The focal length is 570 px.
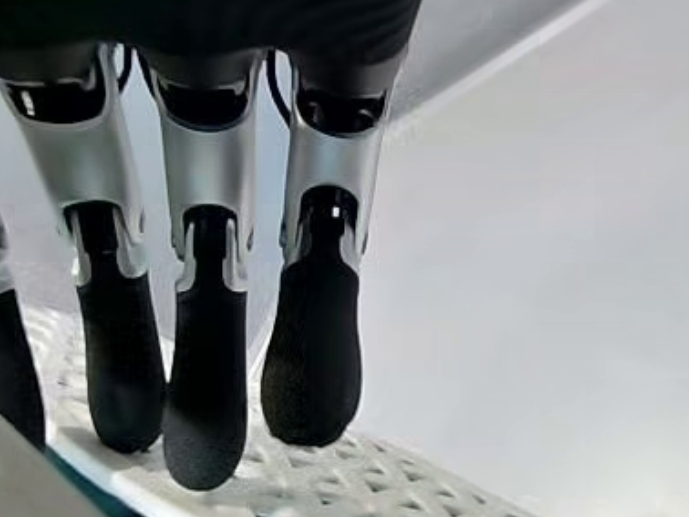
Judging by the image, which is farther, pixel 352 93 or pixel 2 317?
pixel 2 317

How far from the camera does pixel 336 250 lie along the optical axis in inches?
4.41

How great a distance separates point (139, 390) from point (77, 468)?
0.86 inches

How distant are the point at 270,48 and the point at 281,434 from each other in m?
0.077

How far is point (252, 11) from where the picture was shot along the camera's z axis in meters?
0.062

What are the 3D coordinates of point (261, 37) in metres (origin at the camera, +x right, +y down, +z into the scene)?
(-0.009, -0.025, 0.066)

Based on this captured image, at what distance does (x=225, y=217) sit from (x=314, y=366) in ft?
0.140

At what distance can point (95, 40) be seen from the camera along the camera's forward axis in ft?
0.230

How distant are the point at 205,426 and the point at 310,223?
5.7cm

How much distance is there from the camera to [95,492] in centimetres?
13.9

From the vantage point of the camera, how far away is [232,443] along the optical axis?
139 millimetres

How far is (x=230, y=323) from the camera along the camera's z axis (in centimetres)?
13.0

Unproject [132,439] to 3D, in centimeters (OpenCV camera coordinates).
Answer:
(-5.2, 4.5, 14.9)

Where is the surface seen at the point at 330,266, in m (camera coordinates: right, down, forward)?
(-0.003, 0.002, 0.111)

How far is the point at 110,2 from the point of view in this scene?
6.0 centimetres

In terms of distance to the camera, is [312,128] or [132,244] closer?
[312,128]

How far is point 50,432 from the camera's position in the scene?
15.0 cm

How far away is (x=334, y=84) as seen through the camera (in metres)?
0.085

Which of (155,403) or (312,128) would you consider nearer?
(312,128)

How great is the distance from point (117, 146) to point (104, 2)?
80 mm
